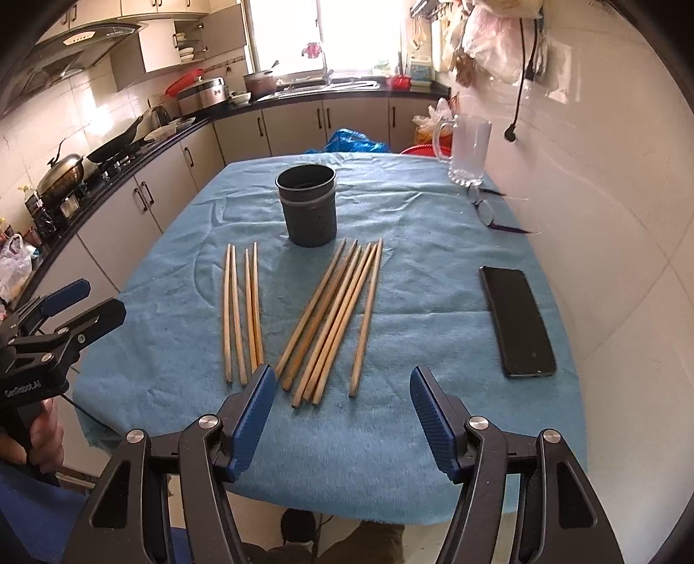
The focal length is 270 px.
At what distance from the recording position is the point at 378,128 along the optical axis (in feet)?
4.203

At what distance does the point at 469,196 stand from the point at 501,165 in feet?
1.285

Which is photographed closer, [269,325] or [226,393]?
[226,393]

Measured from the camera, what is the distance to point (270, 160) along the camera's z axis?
2.082 feet

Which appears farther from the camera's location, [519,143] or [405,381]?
[519,143]

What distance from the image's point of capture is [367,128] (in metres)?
1.287

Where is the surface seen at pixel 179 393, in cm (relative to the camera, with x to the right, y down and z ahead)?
(-18.1, 10.5, 24.4)

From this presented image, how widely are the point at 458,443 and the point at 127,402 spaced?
1.164ft

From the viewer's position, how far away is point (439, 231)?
15.49 inches

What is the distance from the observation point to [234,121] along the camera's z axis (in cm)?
127.8

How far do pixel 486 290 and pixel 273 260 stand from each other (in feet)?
0.962

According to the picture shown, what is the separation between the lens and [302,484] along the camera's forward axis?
187mm

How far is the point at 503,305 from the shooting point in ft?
0.939

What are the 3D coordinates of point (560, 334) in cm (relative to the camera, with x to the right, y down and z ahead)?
(28.2, 4.5, 25.8)

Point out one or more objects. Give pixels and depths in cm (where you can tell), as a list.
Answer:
- black phone (516,321): 27.0 cm
- dark cylindrical holder (309,204): 32.3 cm
- glass mug (466,150)

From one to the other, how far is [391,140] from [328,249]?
1306 millimetres

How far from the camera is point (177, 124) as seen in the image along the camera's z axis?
3.695 ft

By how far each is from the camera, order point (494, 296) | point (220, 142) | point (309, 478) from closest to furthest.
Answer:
point (309, 478)
point (494, 296)
point (220, 142)
